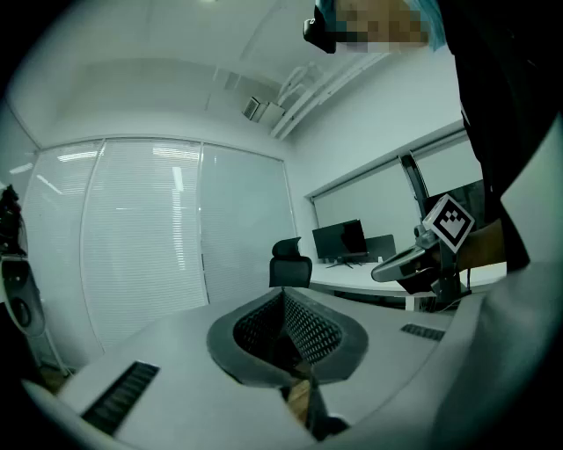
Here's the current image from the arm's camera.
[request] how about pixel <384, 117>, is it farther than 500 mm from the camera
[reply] Yes
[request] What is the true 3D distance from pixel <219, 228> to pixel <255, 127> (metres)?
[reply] 1.758 m
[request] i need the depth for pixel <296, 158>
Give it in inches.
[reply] 89.0 in
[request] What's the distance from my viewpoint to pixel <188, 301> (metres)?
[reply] 0.927 m
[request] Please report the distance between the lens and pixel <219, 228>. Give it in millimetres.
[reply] 1264 mm
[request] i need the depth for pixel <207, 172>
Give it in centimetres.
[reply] 130.0 cm
